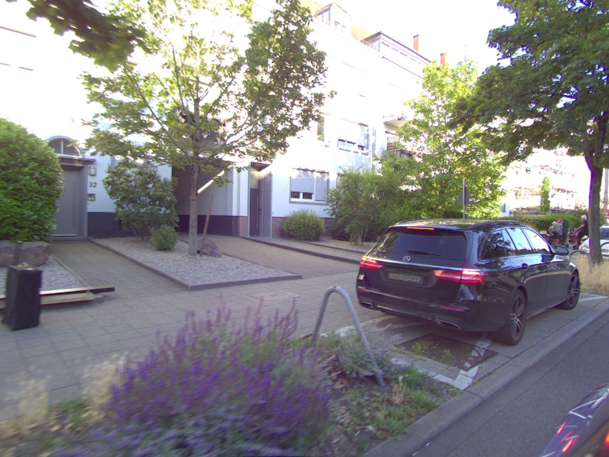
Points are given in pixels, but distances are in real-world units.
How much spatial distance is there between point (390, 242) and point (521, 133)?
9.00 metres

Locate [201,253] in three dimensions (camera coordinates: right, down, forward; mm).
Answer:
(-2768, 631, 9996)

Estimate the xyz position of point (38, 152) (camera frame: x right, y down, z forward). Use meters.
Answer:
(-6.52, -1.80, 8.81)

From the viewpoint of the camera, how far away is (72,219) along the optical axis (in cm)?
1221

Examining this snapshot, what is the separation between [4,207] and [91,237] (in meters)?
4.48

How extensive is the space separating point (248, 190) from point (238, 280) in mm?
9358

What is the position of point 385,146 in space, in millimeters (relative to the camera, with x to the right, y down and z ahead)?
(4903, -4777, 23364)

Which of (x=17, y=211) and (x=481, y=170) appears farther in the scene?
(x=481, y=170)

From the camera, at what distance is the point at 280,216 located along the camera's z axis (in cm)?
1802

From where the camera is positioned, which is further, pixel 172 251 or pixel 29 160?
pixel 172 251

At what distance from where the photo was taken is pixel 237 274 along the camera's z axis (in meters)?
8.27

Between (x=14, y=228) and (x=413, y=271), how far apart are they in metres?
8.52

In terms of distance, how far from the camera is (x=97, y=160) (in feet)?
40.6

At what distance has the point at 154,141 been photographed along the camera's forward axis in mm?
11715

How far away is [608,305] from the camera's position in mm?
7209

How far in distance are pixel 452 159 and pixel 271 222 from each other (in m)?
9.22

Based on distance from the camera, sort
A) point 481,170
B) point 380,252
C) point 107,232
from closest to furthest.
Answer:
point 380,252
point 107,232
point 481,170

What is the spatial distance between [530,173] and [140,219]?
40.6m

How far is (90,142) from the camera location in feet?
27.4

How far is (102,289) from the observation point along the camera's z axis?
6.01 m

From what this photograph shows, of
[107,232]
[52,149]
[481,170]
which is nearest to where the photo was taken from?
[52,149]

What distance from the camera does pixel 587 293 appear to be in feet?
27.1

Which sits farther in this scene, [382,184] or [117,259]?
[382,184]
